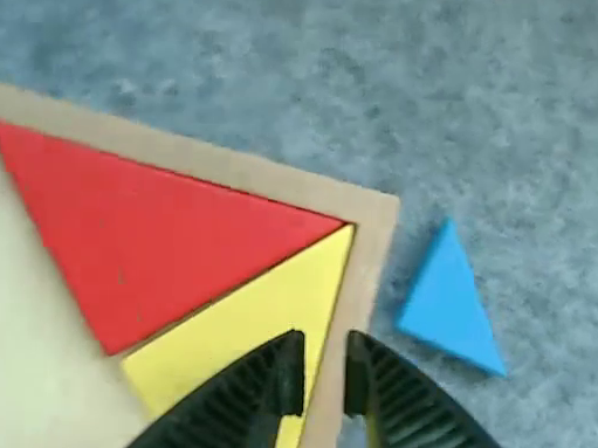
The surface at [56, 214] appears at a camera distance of 14 centimetres.
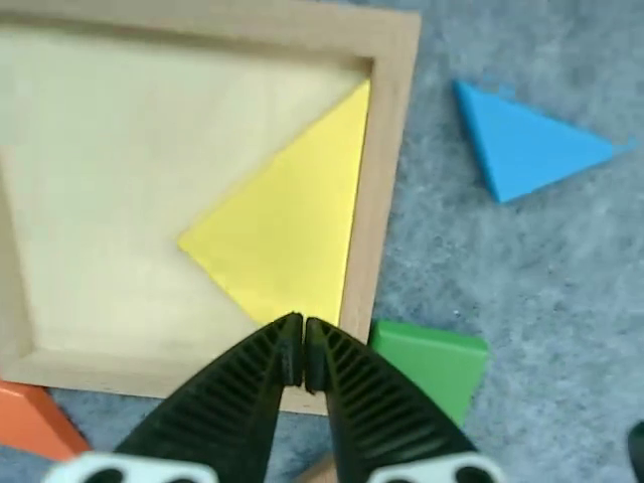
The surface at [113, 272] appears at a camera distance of 15 centimetres.
